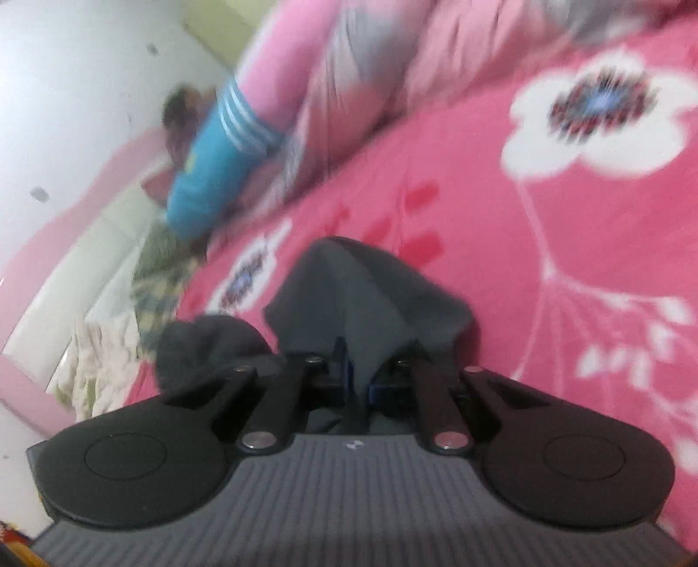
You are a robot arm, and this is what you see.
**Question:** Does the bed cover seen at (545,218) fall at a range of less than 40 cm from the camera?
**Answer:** Yes.

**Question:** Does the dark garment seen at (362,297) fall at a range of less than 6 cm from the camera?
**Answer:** No.

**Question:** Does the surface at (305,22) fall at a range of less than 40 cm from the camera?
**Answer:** No.

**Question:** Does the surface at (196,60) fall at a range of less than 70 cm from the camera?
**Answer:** No.

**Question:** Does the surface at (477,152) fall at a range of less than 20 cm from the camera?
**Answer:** No.

